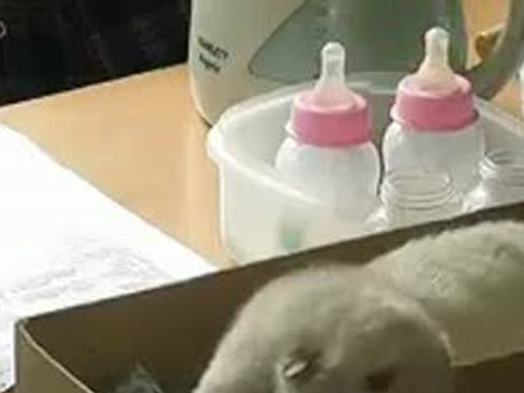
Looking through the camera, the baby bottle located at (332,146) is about 1.94m away.
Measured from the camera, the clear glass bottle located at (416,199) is 1.89m away.
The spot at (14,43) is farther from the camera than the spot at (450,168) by 0.51m.
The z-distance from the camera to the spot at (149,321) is 1.69m.
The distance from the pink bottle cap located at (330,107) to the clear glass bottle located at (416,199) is 0.08m.
